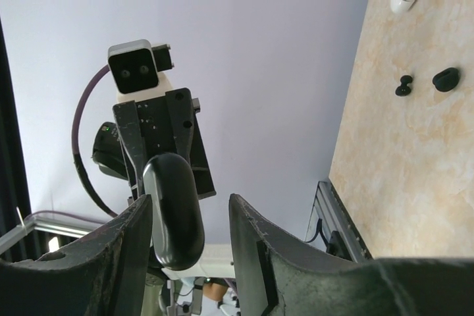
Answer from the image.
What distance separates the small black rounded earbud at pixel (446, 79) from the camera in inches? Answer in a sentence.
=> In this image, the depth of the small black rounded earbud at pixel (446, 79) is roughly 11.1 inches.
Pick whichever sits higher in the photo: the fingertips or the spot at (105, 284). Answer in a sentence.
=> In the photo, the fingertips appear higher than the spot at (105, 284).
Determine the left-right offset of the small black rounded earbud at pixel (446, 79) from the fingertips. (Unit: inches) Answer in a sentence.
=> For the fingers to line up with the small black rounded earbud at pixel (446, 79), the hand should shift 9.9 inches to the right.
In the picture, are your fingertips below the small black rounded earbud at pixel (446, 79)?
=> Yes.
